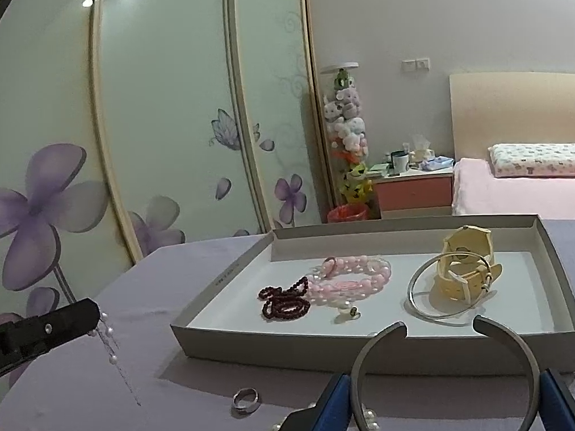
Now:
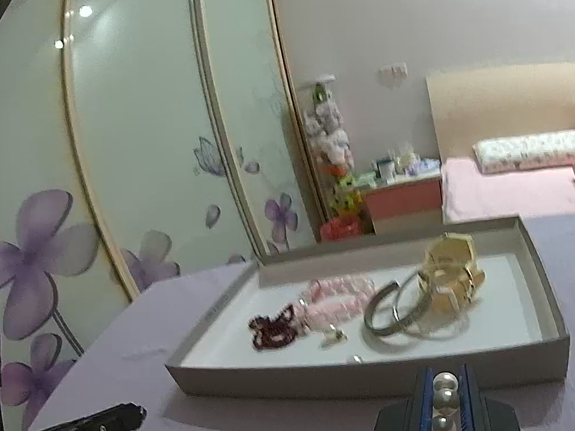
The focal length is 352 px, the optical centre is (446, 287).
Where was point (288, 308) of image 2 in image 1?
[302, 281]
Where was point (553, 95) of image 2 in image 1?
[573, 106]
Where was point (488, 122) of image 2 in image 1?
[505, 125]
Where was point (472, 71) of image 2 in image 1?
[495, 74]
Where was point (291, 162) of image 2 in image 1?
[305, 144]
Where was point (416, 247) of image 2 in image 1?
[434, 235]
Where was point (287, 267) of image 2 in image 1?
[302, 242]
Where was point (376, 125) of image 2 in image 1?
[393, 116]
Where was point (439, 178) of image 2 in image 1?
[451, 176]
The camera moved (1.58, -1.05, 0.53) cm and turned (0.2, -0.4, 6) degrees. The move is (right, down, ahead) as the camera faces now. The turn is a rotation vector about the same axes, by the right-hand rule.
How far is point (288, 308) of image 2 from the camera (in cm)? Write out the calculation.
Match in image 1: (302, 281)
Lens distortion: too large to triangulate
Depth by eye ~ 32.1 cm
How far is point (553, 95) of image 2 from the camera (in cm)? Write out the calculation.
Match in image 1: (573, 106)
Lens distortion: too large to triangulate
Depth by eye ~ 188.1 cm
